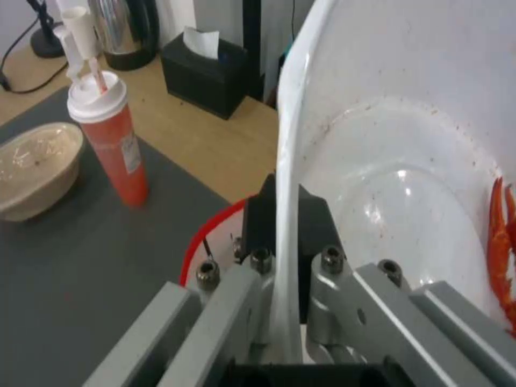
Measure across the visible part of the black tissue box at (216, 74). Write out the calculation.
Real size ≈ 23.4 cm
Opposite edges: (162, 50), (247, 89)
Size in the image = √((247 - 162)² + (89 - 50)²) = 94 px
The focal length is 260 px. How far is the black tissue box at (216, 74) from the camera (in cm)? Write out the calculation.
Depth = focal length · real size / size in the image = 260 · 23.4 / 94 = 64.7 cm
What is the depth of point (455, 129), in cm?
18.2
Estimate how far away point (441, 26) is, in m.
0.163
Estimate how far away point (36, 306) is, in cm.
42.8
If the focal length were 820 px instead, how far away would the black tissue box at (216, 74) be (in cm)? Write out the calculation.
Depth = focal length · real size / size in the image = 820 · 23.4 / 94 = 204.1 cm
